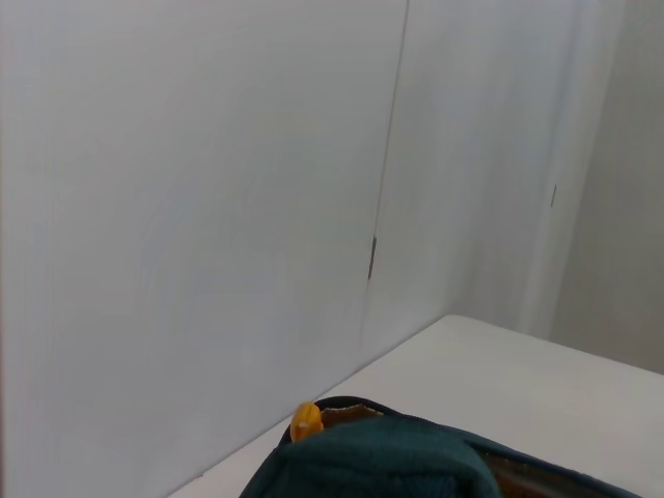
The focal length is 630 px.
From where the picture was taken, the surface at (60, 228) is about 31 cm away.
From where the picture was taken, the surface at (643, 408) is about 68 cm away.
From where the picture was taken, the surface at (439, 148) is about 67 cm away.
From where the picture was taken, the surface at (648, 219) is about 141 cm away.
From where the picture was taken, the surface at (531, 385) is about 69 cm away.
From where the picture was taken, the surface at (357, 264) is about 58 cm away.
